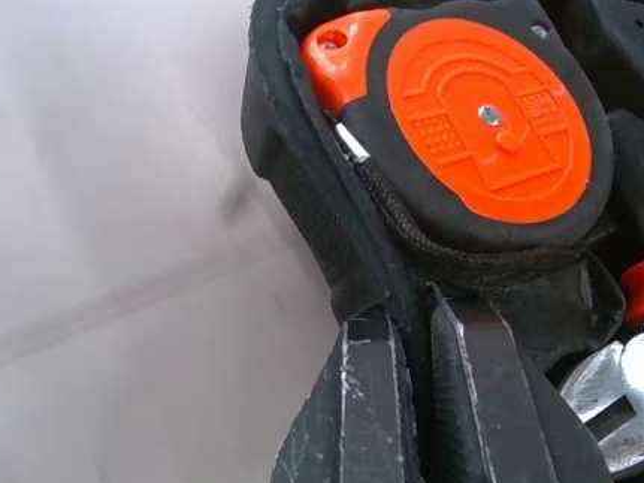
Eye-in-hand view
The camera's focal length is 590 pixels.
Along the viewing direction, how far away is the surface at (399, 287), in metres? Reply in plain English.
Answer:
About 0.087m.
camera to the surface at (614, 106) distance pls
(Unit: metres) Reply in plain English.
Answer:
The depth is 0.133m.
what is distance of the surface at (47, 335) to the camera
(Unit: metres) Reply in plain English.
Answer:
I'd say 0.113m.
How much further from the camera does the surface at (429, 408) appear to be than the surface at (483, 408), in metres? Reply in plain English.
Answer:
Depth difference is 0.022m.
